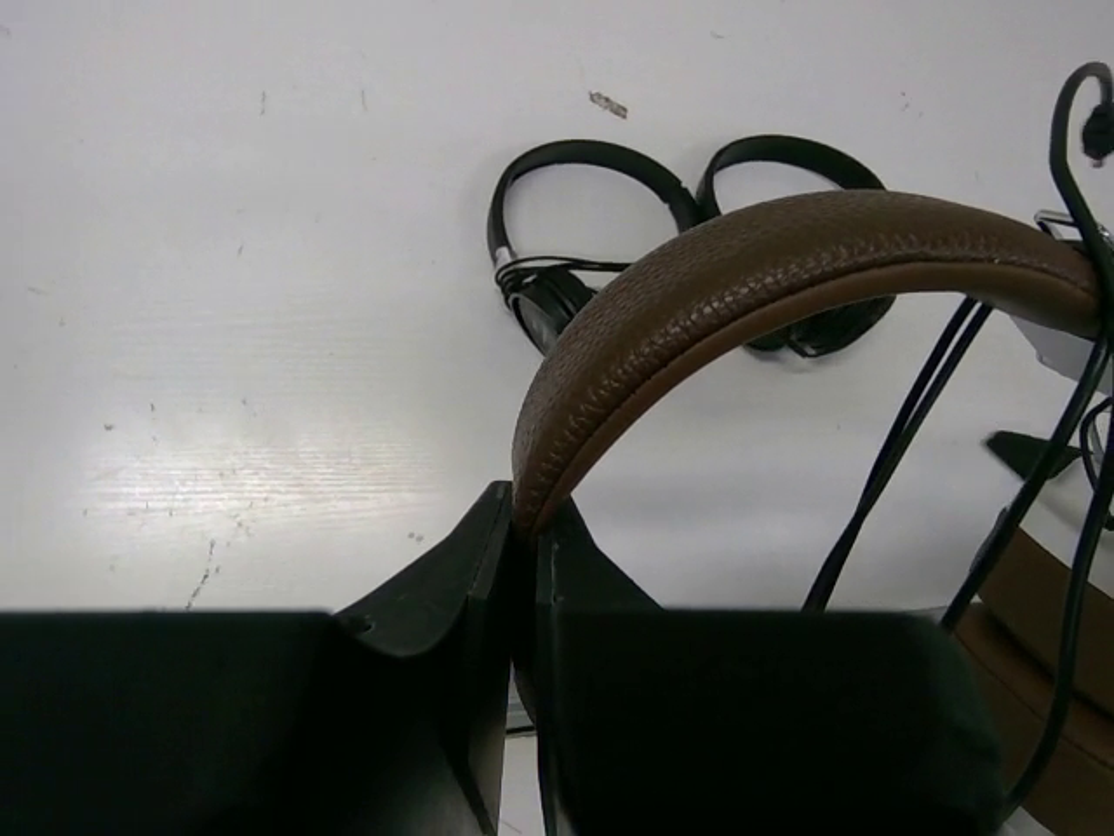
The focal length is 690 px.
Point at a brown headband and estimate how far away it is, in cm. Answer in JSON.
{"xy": [778, 262], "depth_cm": 10.1}
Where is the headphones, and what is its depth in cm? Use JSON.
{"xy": [543, 291], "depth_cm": 40.4}
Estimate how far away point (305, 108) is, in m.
0.449
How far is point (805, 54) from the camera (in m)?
0.545
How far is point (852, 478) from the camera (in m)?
0.495
